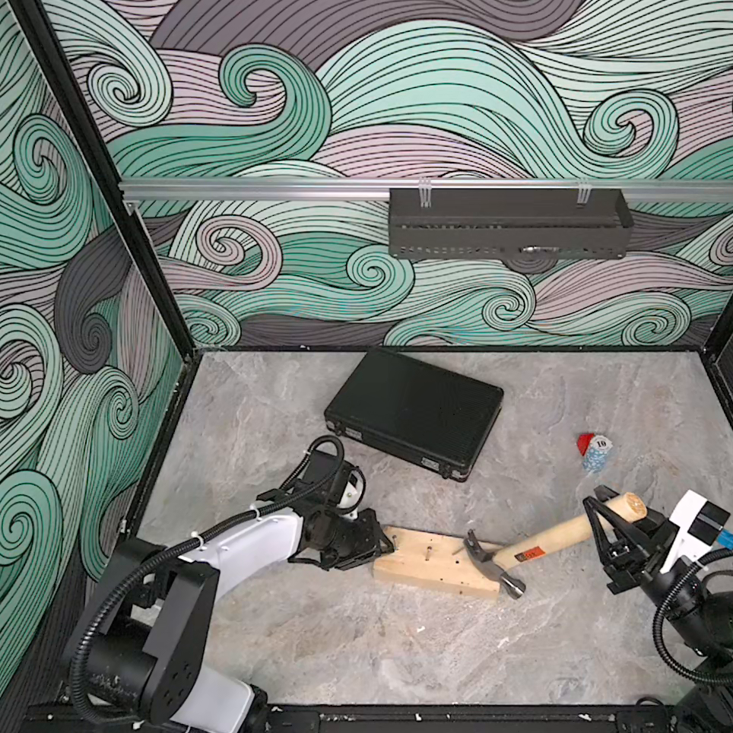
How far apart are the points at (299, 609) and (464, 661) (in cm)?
26.9
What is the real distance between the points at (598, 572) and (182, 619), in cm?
67.2
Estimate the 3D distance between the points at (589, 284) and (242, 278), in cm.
72.3
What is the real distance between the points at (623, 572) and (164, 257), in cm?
99.6
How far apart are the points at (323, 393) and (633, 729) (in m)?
0.788
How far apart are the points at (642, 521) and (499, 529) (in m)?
0.362
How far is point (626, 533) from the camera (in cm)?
60.8
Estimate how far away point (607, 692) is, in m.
0.791
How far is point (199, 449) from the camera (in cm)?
107.0
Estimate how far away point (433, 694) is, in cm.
79.1
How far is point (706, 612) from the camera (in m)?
0.571
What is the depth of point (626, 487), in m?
1.009
